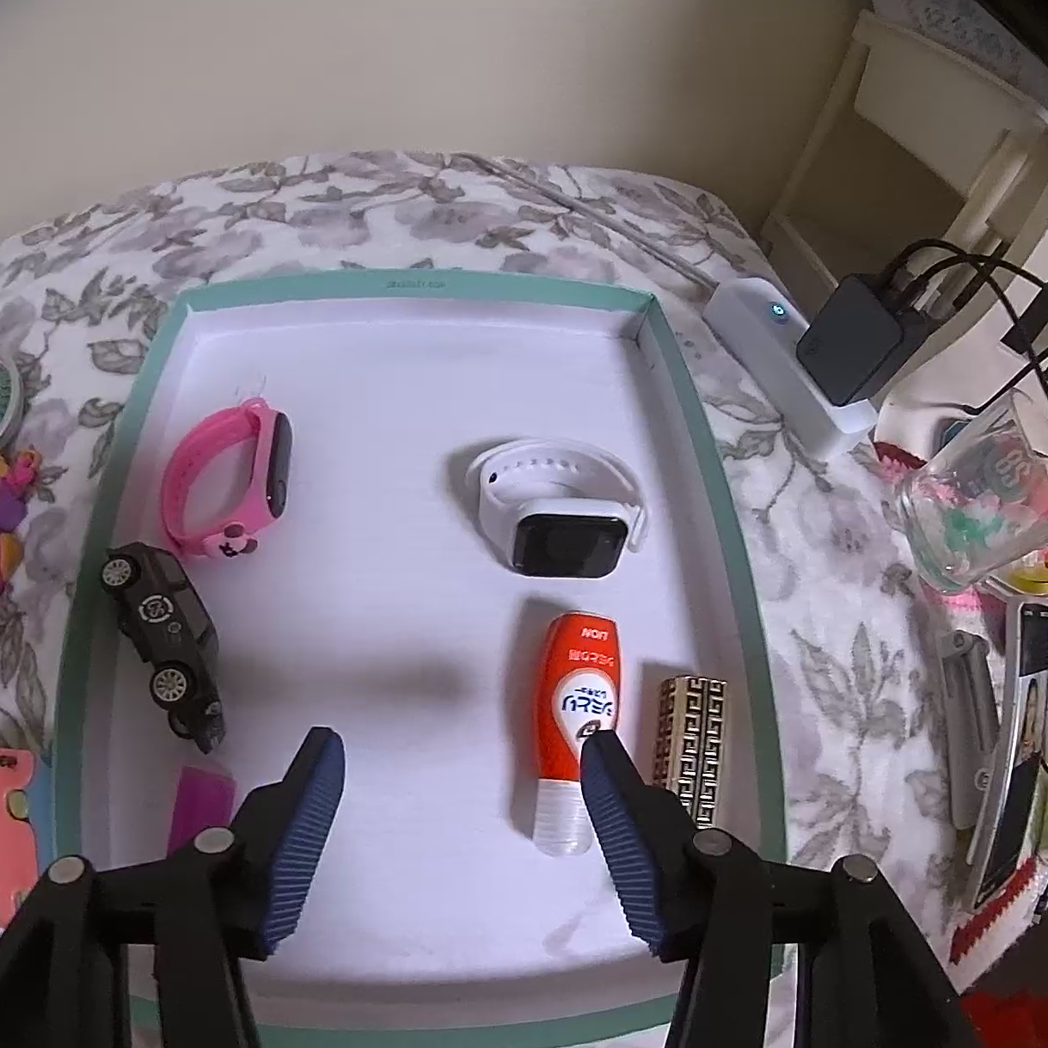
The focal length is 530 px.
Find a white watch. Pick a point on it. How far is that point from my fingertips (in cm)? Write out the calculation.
Where the fingertips would meet: pixel (462, 746), depth ~ 12.9 cm
White watch: pixel (560, 508), depth ~ 16.0 cm
Ahead = object depth - fingertip depth = 16.0 - 12.9 = 3.1 cm
Right of the fingertips ~ 3.0 cm
Down from the fingertips ~ -6.5 cm
Straight-line distance = sqrt(ahead**2 + right**2 + down**2) = sqrt(3.1**2 + 3.0**2 + (-6.5)**2) = 7.8 cm
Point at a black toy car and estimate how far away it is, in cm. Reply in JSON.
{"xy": [163, 616], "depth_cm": 14.3}
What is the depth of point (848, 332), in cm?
17.6
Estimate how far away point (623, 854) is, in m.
0.084
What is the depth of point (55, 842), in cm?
11.5
